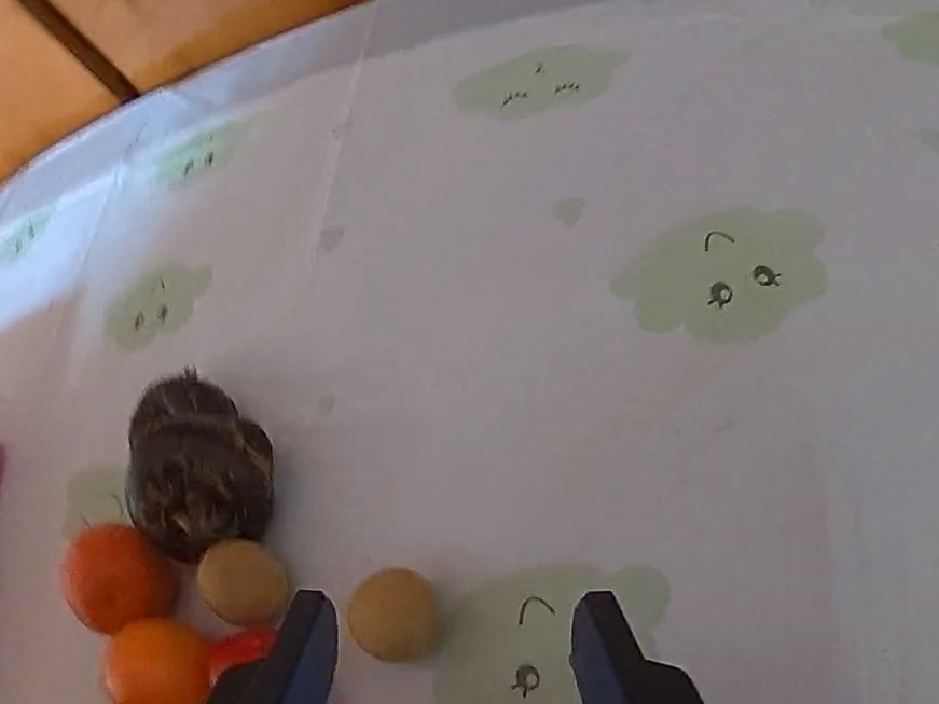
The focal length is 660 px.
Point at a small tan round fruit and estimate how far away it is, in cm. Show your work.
Position in the image: (391, 613)
Edge pixels: (383, 570), (399, 660)
Apparent span = sqrt((399 - 383)^2 + (660 - 570)^2) = 91 px
Real span: about 2.4 cm
Depth = focal length * real span / apparent span = 660 * 2.4 / 91 = 17.4 cm
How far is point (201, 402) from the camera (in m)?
0.210
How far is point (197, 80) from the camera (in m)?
0.351
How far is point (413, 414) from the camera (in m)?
0.201
